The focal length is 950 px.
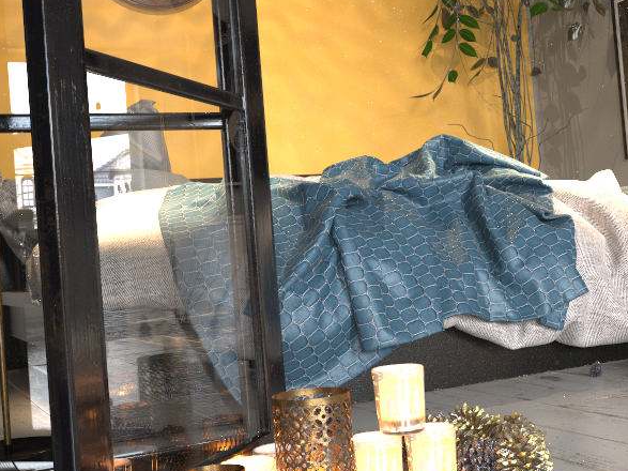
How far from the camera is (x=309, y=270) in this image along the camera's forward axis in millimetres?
2218

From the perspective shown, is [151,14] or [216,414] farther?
[216,414]

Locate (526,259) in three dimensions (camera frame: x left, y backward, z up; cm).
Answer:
(-55, -243, -6)

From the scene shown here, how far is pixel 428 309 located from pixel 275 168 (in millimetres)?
2457

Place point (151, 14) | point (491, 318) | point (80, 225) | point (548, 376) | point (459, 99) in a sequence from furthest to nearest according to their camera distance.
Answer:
point (459, 99)
point (548, 376)
point (491, 318)
point (151, 14)
point (80, 225)

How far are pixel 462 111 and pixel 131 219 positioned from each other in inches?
155

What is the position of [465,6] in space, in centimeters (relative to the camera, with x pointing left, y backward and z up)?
(-76, -466, 114)

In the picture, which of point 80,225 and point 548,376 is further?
point 548,376

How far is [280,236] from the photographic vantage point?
90.7 inches

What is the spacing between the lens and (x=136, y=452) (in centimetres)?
130

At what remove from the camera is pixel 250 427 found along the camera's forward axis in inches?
64.0

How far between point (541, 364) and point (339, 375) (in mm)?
652

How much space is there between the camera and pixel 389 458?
4.60 ft

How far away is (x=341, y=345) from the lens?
88.8 inches

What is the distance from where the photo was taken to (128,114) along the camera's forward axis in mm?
1344

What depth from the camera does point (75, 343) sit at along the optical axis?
1.17 m

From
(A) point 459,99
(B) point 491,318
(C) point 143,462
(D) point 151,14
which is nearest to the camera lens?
(C) point 143,462

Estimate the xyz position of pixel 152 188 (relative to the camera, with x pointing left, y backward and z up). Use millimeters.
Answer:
(233, -1387, 68)

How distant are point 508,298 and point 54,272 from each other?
1.51 m

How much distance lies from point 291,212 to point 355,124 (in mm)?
2521

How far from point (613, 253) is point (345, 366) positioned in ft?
2.94

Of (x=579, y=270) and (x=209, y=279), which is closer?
(x=209, y=279)

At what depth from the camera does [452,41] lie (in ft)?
16.6
